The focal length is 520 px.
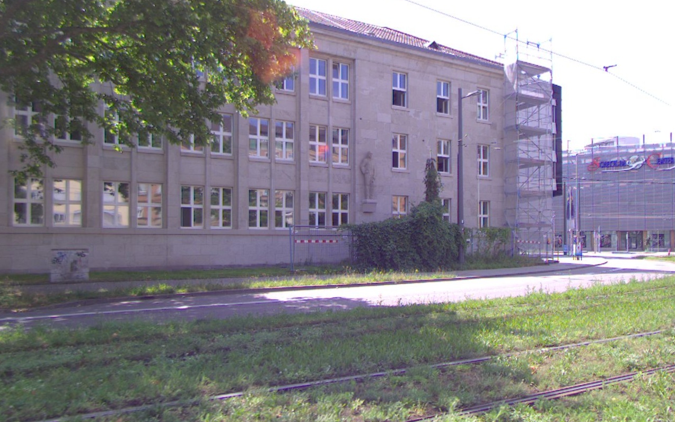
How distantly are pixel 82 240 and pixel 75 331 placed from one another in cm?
1661

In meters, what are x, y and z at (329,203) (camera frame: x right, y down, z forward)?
(-0.43, -0.41, 28.59)

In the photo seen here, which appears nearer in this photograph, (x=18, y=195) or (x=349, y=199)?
(x=18, y=195)

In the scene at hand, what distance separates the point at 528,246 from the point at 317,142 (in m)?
15.1

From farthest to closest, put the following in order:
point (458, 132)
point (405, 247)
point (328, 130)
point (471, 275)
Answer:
point (328, 130), point (458, 132), point (405, 247), point (471, 275)

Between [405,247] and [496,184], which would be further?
[496,184]

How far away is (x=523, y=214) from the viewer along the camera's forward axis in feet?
108

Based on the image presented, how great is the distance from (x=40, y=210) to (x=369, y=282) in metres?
14.5

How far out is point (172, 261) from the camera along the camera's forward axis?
24449 millimetres

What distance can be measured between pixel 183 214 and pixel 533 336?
26.4 m

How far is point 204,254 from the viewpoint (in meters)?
25.1

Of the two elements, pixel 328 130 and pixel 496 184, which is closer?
pixel 328 130

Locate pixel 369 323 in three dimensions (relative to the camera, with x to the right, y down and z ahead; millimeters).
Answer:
(530, 1765, 8453)

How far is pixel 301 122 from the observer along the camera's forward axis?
2782 centimetres

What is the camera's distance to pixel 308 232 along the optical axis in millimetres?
27656

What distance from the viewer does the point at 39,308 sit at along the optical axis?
1206 cm

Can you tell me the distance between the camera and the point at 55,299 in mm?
13173

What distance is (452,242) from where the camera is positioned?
83.7ft

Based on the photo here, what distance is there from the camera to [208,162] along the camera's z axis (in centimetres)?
2573

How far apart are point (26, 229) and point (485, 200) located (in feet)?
83.2

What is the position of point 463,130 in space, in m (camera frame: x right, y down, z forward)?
(8.01, -4.92, 32.97)

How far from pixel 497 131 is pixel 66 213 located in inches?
1004

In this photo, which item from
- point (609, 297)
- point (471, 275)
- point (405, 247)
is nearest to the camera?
point (609, 297)
